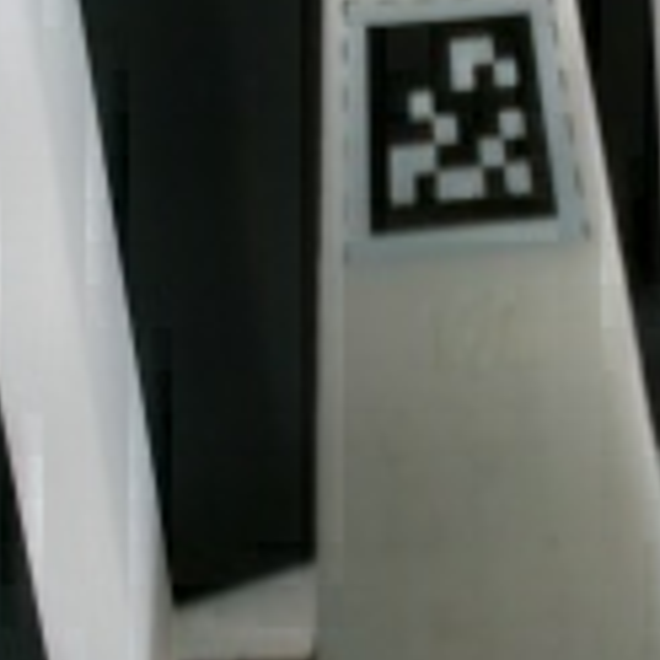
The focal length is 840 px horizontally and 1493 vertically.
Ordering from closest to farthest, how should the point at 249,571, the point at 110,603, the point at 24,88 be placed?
the point at 24,88
the point at 110,603
the point at 249,571

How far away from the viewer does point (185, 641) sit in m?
0.23

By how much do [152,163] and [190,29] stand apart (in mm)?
22

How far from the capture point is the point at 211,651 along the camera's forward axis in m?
0.23

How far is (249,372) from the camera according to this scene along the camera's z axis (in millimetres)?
230

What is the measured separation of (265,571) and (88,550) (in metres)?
0.05

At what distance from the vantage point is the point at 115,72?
21.7cm

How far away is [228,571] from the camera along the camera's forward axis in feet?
0.79

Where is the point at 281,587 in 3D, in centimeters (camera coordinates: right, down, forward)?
(-1.3, 3.9, 23.5)

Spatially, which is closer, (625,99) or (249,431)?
(625,99)

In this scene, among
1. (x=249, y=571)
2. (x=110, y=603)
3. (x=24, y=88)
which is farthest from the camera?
(x=249, y=571)

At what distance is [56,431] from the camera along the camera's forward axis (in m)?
0.20

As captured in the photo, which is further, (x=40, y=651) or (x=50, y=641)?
(x=40, y=651)

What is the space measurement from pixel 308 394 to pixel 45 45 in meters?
0.08

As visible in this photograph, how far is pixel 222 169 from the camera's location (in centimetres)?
22.0

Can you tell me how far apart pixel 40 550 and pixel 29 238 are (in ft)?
0.14

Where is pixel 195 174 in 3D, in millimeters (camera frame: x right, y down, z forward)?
(-34, -22, 221)

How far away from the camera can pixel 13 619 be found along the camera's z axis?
24.3cm

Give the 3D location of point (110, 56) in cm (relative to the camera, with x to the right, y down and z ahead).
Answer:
(-5.4, -3.8, 21.7)

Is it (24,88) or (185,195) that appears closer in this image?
(24,88)

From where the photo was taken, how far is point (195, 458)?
234 mm

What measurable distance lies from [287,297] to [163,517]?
4.8 centimetres

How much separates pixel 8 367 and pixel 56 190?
0.03 metres
